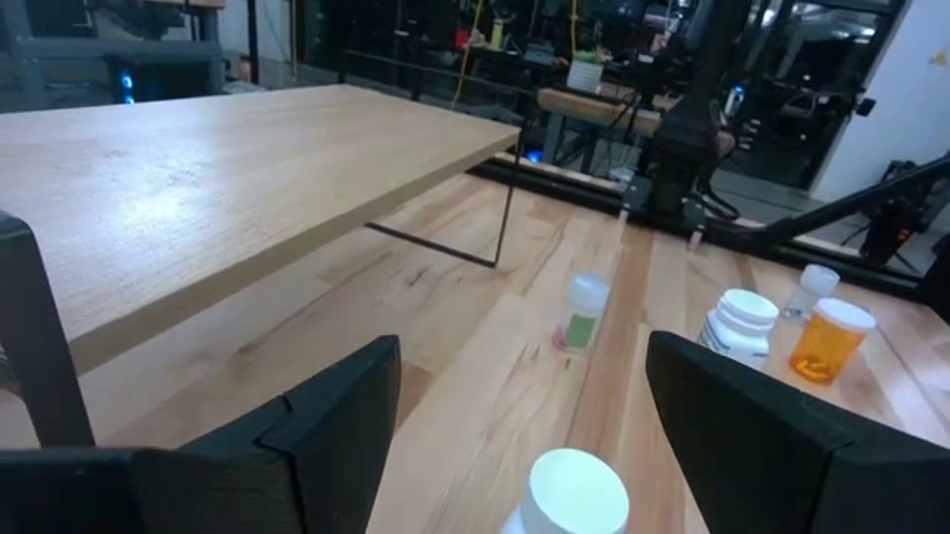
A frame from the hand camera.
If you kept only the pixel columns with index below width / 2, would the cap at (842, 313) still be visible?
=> no
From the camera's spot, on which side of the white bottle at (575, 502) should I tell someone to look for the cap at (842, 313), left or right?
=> right
